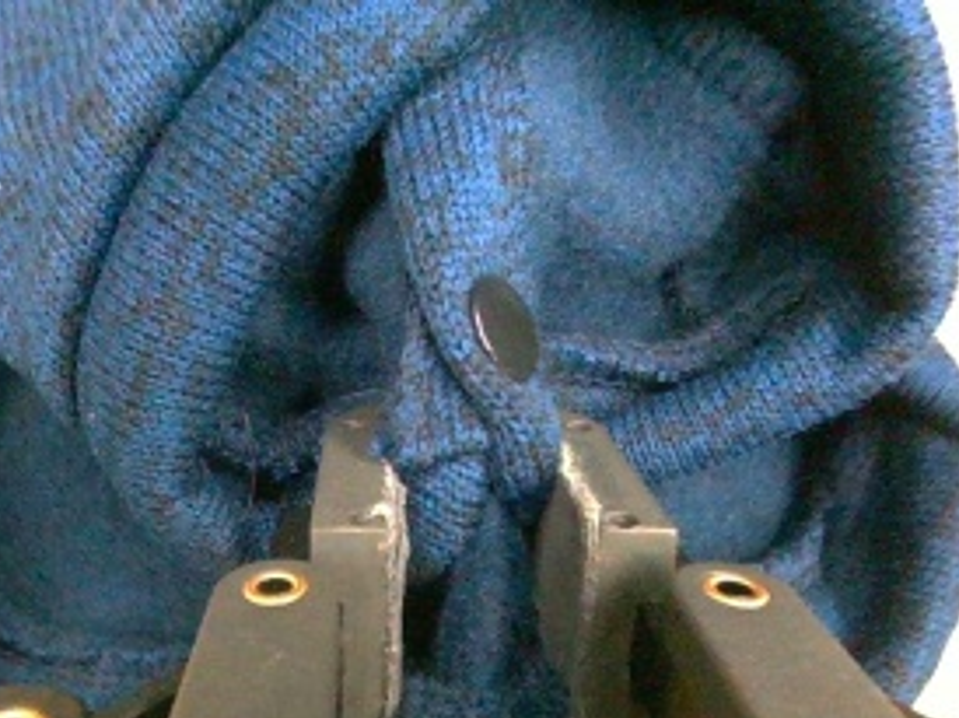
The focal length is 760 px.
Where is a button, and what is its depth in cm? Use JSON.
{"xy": [502, 327], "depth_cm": 9.0}
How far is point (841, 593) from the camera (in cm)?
11.1
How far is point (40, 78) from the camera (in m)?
0.09
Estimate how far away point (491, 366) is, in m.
0.09
